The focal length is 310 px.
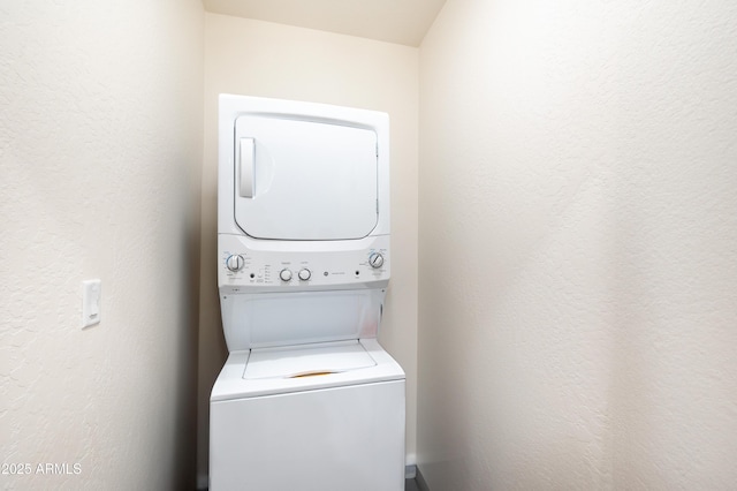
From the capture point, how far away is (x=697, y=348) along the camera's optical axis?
576 mm

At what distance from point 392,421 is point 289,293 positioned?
0.63 m

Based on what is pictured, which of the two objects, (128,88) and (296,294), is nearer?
(128,88)

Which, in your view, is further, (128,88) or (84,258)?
(128,88)

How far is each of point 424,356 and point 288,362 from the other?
2.90 ft

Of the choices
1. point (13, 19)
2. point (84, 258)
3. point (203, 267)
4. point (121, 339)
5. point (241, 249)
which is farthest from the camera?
point (203, 267)

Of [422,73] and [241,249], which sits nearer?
[241,249]

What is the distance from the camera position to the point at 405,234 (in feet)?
6.18

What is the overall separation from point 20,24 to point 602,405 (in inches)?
56.4

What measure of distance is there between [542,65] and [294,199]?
0.95 m

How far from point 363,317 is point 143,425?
0.86m

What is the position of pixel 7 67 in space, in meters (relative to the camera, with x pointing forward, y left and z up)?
(0.51, 0.61, 0.30)

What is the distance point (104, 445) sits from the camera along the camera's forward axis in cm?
79

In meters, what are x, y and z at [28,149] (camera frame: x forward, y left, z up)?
(0.56, 0.62, 0.18)

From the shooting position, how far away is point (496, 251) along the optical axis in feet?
3.77

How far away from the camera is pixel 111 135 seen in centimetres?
81

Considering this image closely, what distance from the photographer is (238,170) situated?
1.14 m

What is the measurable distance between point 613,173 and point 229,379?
4.17 feet

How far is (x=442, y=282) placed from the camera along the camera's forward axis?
1.57 m

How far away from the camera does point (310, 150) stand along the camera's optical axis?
123 centimetres

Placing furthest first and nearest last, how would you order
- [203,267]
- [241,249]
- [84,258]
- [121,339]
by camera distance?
[203,267] → [241,249] → [121,339] → [84,258]

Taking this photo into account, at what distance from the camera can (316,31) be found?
1762mm

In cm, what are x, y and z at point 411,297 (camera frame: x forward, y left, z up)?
(189, -27, -32)
